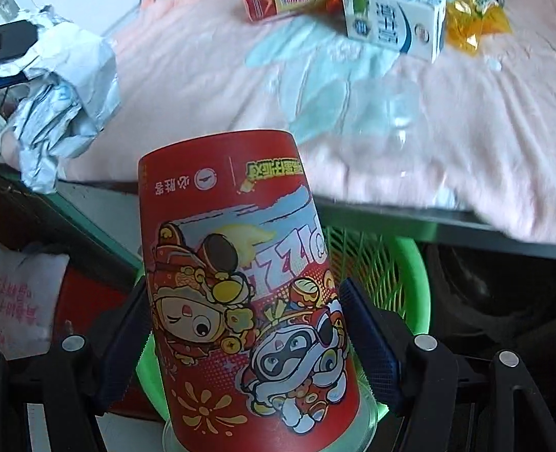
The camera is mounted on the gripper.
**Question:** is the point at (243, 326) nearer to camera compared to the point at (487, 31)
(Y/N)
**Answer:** Y.

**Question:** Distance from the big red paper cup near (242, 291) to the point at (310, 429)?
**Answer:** roughly 46 mm

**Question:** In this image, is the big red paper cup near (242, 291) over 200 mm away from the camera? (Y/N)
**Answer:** N.

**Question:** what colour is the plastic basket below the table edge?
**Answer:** bright green

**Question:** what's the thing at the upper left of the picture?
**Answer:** it looks like a crumpled, shiny silvery wrapper or piece of plastic.

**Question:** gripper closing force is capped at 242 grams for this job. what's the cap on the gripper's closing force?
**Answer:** the closing force is capped at 242 grams.

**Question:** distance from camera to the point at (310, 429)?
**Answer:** Approximately 77 mm.

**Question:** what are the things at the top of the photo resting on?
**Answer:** a table with a pale pinkish cloth

